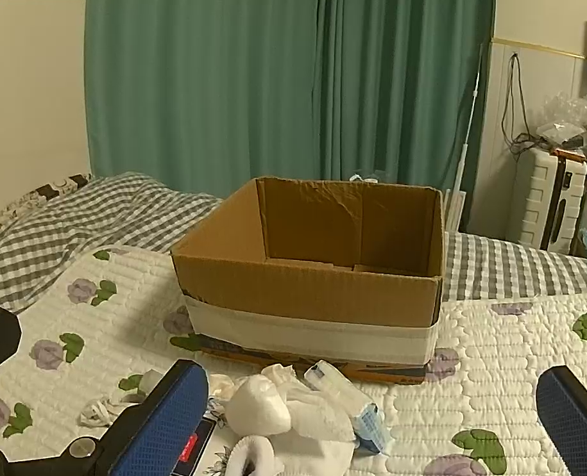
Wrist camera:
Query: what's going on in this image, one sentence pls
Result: An open cardboard box sits on a floral quilted bed cover with a pile of white items in front of it, and green curtains hang behind.
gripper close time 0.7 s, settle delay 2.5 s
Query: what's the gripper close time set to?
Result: 0.7 s
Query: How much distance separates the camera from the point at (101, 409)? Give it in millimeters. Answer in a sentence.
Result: It's about 279 millimetres away.
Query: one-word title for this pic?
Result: Bedroom
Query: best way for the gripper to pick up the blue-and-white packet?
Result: Pinch it gently by its edges so it doesn't get crushed.
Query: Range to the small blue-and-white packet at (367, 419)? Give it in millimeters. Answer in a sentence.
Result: The small blue-and-white packet at (367, 419) sits about 228 millimetres away.
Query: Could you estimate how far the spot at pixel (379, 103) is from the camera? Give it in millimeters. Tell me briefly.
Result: Roughly 2114 millimetres.
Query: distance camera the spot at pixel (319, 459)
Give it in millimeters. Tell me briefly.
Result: Roughly 215 millimetres.
